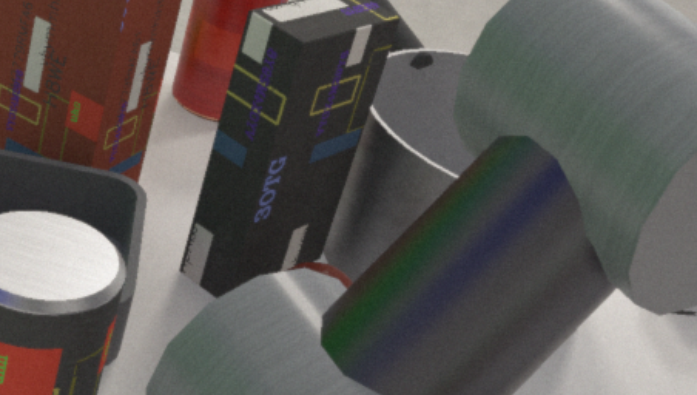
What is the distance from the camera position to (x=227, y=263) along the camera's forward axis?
0.748 meters

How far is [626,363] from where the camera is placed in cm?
82.6

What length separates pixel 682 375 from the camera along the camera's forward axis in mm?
832

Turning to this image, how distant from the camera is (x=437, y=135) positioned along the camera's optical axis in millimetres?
924

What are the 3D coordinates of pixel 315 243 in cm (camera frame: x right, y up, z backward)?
(-2.1, -2.9, -81.0)

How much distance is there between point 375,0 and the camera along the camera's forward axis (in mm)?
905

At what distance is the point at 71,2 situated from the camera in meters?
0.731

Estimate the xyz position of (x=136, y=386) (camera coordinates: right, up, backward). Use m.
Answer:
(-0.113, -0.101, -0.680)

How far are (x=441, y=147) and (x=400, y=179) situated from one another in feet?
0.595

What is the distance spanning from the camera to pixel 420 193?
748 mm

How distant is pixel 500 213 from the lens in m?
0.497
